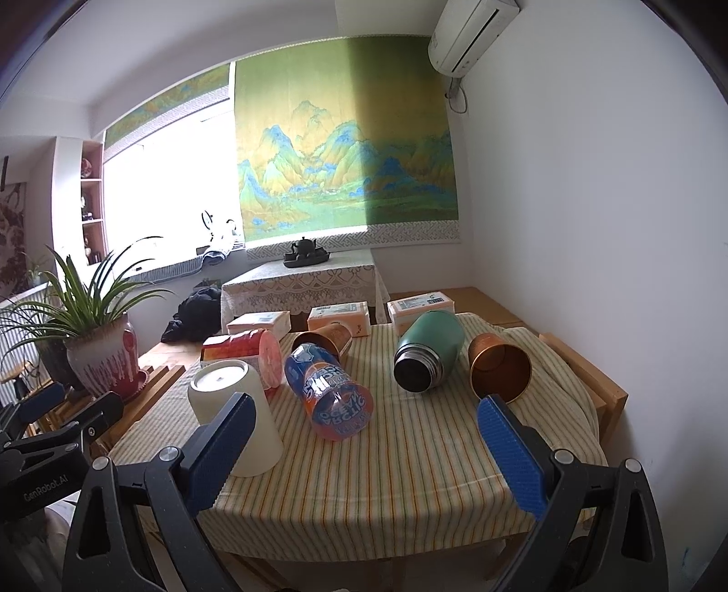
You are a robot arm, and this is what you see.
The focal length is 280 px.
Let me know whether pixel (561, 313) is farther from the camera than 700 mm.
=> yes
Find the distance between pixel (453, 548) and the camera. Give it in mm.
=> 181 mm
For this image, determine the depth of pixel (239, 106). Give it in mm.
=> 1427 mm
depth of pixel (240, 201)
Give it in mm.
=> 1688 mm
how far apart pixel (250, 538) and pixel (453, 548)
Give it in mm.
=> 187 mm
Tell me the distance between the camera and pixel (557, 365). Give it in mm.
=> 347 mm
How far from the camera would you say pixel (250, 538) is in mm?
=> 182 mm
